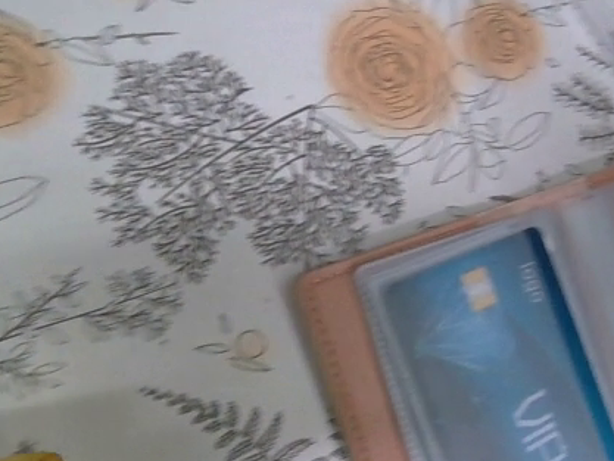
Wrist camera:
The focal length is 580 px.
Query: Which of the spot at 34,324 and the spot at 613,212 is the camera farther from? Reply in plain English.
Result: The spot at 613,212 is further.
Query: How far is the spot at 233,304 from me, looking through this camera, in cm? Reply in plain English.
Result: Close to 14.8cm.
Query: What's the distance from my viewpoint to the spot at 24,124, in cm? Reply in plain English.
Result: Close to 14.3cm.
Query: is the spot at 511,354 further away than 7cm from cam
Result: yes
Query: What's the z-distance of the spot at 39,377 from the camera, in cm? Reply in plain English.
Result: 13.3cm.
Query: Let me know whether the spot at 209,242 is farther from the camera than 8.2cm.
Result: yes
